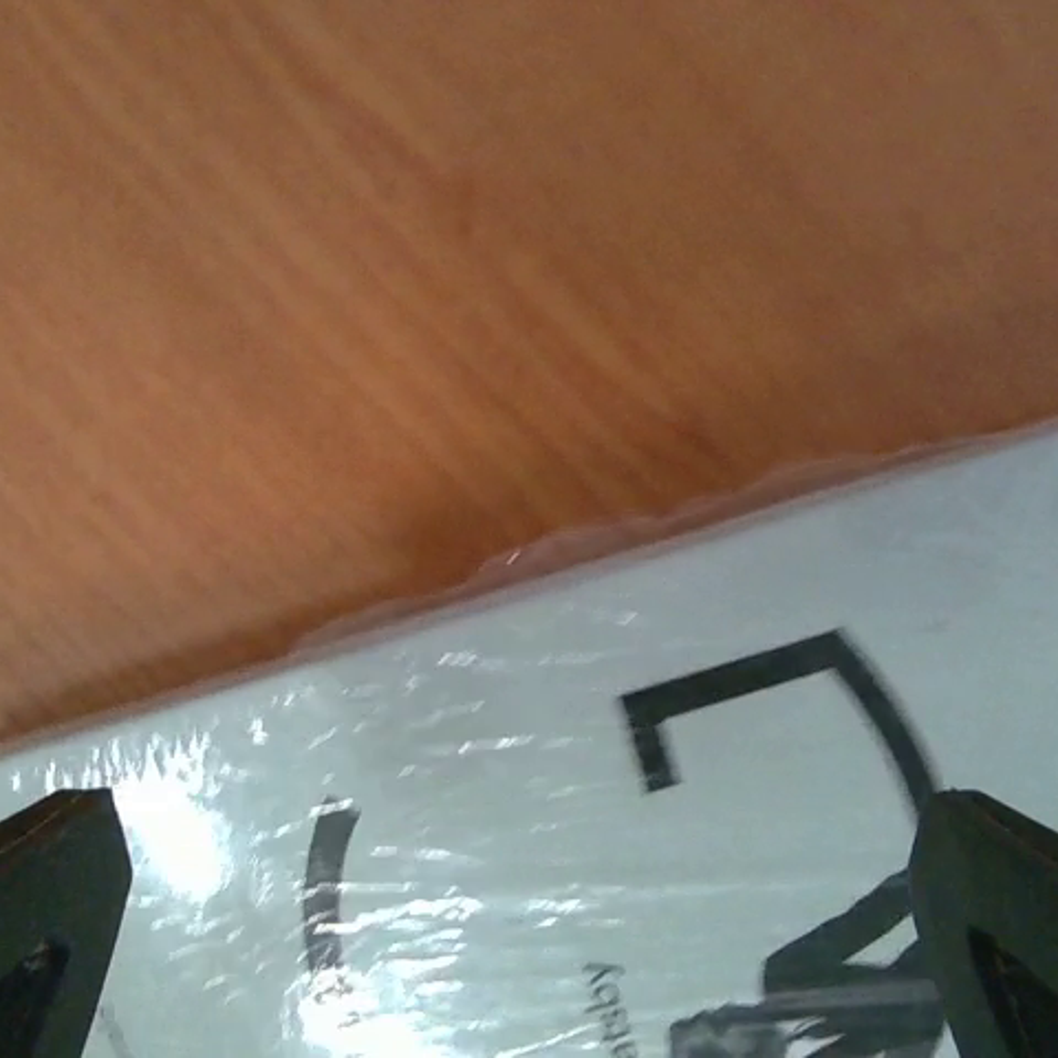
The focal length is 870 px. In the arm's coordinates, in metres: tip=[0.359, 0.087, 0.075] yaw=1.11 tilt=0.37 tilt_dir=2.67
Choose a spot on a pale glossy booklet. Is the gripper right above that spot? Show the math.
Pale glossy booklet: at (697, 816)
Spot straight below the gripper: (516, 737)
Gap right in the picture: about 0.029 m
Gap up in the picture: about -0.013 m
Picture right, in the arm's axes = (cos(yaw), sin(yaw)) = (cos(1.11), sin(1.11)) = (0.445, 0.896)
Picture up, in the arm's axes = (-sin(yaw), cos(yaw)) = (-0.896, 0.445)
Move = gap right * picture right + gap up * picture up = 0.029 * (0.445, 0.896) + (-0.013) * (-0.896, 0.445) = (0.025, 0.020) m
Goal = tip + move = (0.359, 0.087) + (0.025, 0.020) = (0.384, 0.107) m
Length of the move = sqrt(0.025^2 + 0.020^2) = 0.032 m
Lined up (within 0.02 m)? 0.032 >= 0.02, so no
